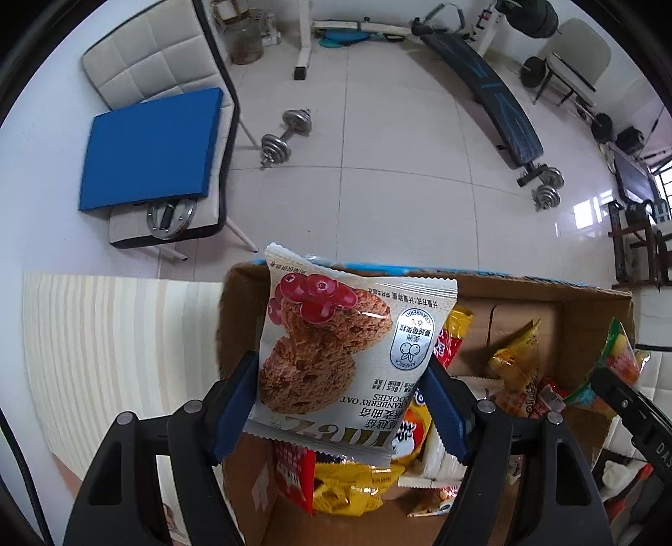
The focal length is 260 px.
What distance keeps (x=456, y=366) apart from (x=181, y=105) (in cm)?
74.1

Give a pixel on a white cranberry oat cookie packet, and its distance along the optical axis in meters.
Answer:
(336, 336), 0.097 meters

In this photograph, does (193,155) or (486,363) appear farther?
(193,155)

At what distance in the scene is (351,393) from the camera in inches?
3.86

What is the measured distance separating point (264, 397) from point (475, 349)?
0.658ft

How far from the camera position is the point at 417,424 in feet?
0.573

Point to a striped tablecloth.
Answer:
(105,357)

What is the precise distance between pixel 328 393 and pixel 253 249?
0.910 metres

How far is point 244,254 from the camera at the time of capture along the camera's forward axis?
95.1 centimetres

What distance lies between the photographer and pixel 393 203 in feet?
3.161

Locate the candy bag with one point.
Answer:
(618, 357)

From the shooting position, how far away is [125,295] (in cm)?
23.4

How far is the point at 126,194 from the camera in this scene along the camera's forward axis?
1.464 feet

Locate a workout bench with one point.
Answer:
[496,93]

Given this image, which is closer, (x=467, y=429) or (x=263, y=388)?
(x=467, y=429)

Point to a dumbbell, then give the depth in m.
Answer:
(286, 135), 0.962 m

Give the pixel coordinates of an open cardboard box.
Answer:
[588,319]

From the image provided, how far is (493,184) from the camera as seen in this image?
96.9 centimetres

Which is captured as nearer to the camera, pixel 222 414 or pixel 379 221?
pixel 222 414

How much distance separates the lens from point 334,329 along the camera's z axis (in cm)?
9.7

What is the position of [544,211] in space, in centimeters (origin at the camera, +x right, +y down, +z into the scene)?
(107.5, -36.5, 95.9)

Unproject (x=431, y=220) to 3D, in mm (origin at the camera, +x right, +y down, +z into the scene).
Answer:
(383, -245, 959)

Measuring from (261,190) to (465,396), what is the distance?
103.7cm
